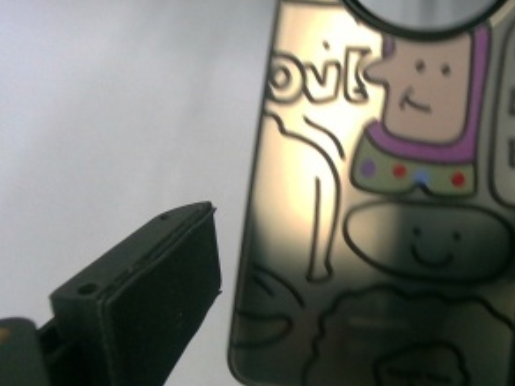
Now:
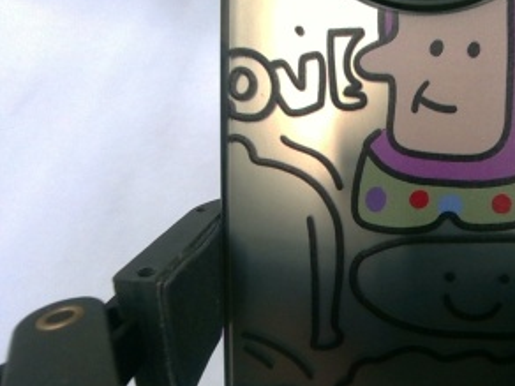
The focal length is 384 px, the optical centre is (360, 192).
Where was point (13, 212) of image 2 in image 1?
out of view
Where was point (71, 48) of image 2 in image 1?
[26, 65]
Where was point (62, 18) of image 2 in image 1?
[14, 32]
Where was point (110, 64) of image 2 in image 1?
[69, 82]
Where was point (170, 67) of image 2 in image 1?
[132, 86]
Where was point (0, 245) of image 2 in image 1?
out of view
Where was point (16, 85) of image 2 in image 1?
out of view
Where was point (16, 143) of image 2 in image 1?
out of view
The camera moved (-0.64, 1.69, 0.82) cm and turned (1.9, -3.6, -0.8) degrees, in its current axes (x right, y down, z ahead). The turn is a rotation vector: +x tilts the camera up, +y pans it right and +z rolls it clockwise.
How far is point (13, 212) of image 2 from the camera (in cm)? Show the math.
Match in image 1: out of view, so can't triangulate
Estimated depth ≈ 17.7 cm
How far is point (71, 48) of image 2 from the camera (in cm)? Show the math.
Match in image 1: (26, 65)
Lens distortion: small
With the camera's turn undone = (26, 65) rotated by (-1.9, 3.6, 0.8) degrees = (71, 81)
Disparity in y = 81 - 48 = 33 px
Pixels from centre = 81 - 192 = -111 px
Depth = (focal length × move down - pixels from centre × move ahead) / disparity = (384 × 1.69 - (-111) × 0.82) / 33 = (648.96 - (-91.02)) / 33 = 739.98 / 33 = 22.4 cm
